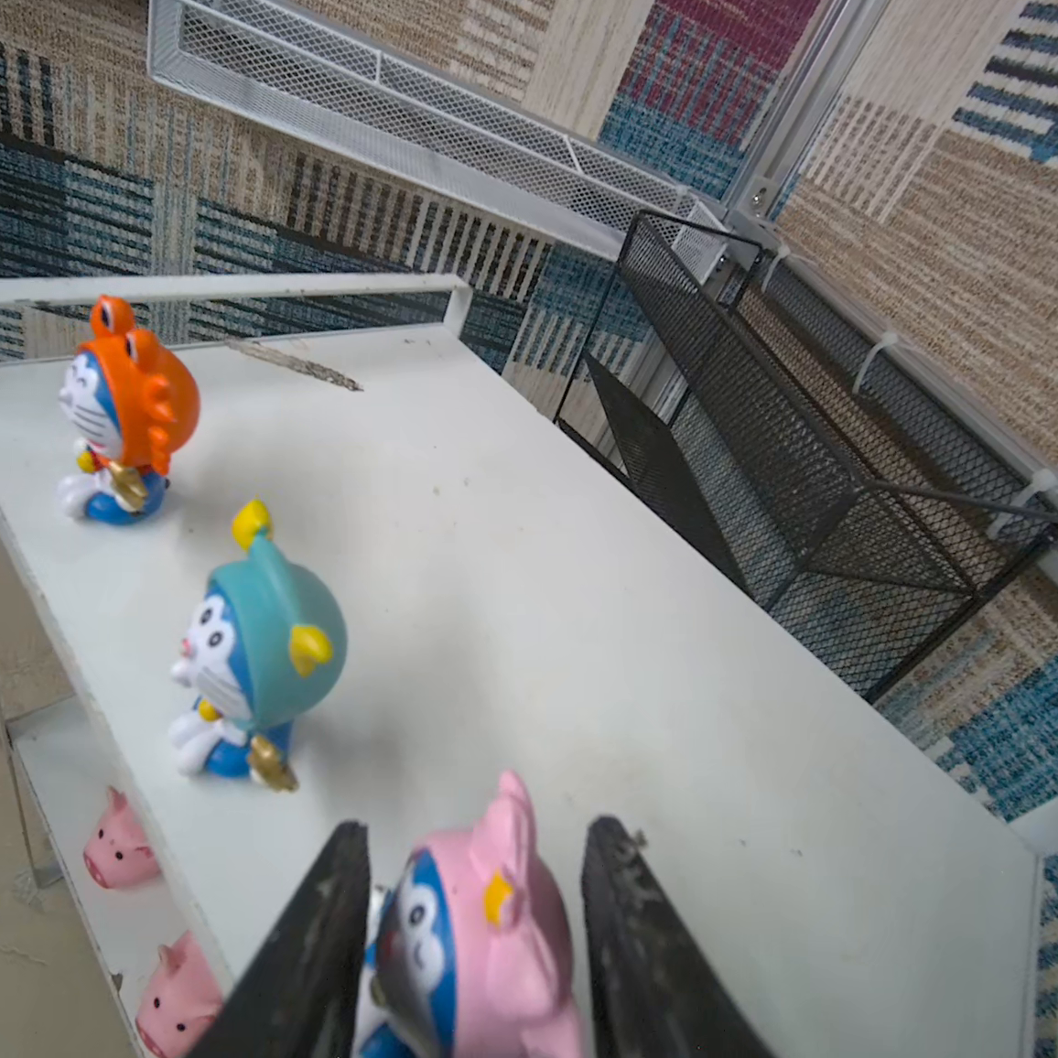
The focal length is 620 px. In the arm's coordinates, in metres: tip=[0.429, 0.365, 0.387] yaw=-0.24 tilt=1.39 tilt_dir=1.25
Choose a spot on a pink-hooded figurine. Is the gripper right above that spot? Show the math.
Pink-hooded figurine: pixel (502, 918)
Spot straight below the gripper: (471, 861)
Offset right in the picture ~ -0.002 m
Offset up in the picture ~ -0.013 m
Picture right, in the arm's axes = (cos(yaw), sin(yaw)) = (cos(-0.24), sin(-0.24)) = (0.971, -0.238)
Picture up, in the arm's axes = (-sin(yaw), cos(yaw)) = (0.238, 0.971)
Move = offset right * picture right + offset up * picture up = -0.002 * (0.971, -0.238) + (-0.013) * (0.238, 0.971) = (-0.005, -0.012) m
Target = tip + move = (0.429, 0.365) + (-0.005, -0.012) = (0.424, 0.353) m
Length of the move = sqrt((-0.005)**2 + (-0.012)**2) = 0.013 m
Lined up (within 0.02 m)? 0.013 < 0.02, so yes
